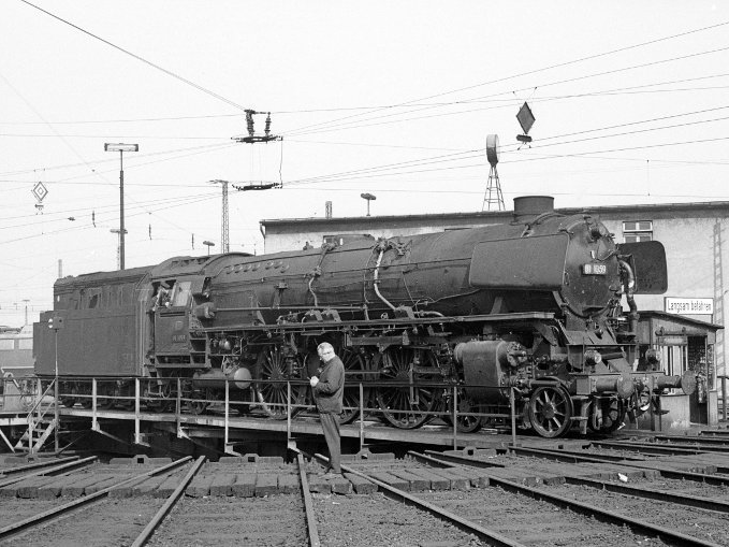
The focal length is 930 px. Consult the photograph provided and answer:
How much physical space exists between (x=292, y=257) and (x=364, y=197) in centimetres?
1806

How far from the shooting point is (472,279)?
1554 cm

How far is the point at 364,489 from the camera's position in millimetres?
9782

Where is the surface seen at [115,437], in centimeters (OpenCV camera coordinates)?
(-615, 405, 2301)

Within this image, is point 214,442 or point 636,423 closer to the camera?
point 636,423

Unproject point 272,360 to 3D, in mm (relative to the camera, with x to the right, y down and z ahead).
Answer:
(-2008, 1892, 20232)

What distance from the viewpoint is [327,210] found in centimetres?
4675

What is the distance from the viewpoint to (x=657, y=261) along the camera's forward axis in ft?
55.6

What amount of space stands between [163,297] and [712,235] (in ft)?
62.3

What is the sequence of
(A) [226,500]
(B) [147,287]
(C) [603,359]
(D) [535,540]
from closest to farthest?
1. (D) [535,540]
2. (A) [226,500]
3. (C) [603,359]
4. (B) [147,287]

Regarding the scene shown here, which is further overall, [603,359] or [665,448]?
[603,359]

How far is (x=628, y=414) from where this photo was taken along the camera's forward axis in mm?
15505

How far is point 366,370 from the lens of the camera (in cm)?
1772

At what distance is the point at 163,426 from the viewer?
21062 mm

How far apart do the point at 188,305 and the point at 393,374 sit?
6691 mm

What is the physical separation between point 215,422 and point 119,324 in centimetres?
587

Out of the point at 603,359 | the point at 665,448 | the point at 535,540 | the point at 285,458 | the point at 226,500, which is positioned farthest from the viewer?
the point at 285,458

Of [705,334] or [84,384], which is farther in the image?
[84,384]

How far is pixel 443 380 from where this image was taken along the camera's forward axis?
16217mm

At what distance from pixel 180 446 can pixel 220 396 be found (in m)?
1.84

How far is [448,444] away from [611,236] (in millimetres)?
4753

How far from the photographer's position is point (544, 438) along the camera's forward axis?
14.4 m

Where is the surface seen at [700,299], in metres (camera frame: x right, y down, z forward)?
(11.39, 0.87, 31.34)
